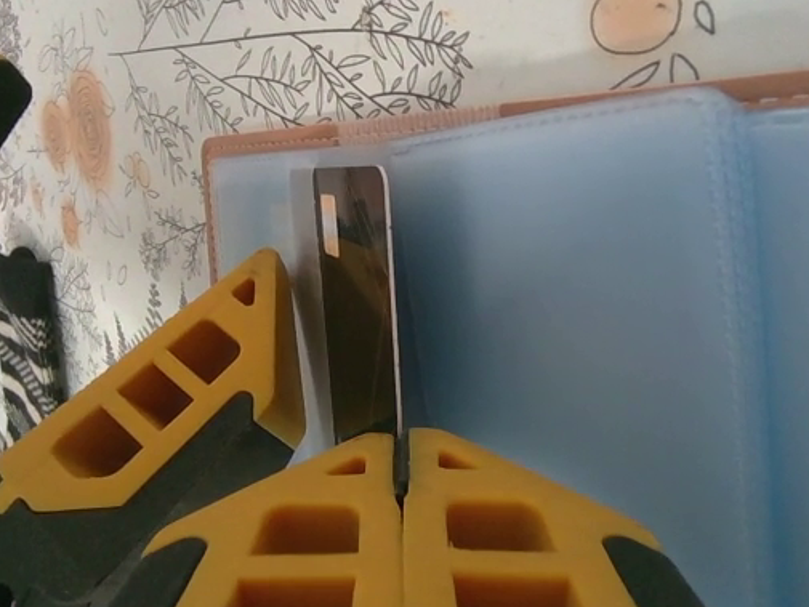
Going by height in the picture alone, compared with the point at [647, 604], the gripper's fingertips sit higher.
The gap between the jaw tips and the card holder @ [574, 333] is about 3.2 centimeters.
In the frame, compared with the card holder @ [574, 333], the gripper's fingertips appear lower.
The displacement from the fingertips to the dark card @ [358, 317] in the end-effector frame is 0.8 centimeters left, 0.9 centimeters up and 2.6 centimeters forward.
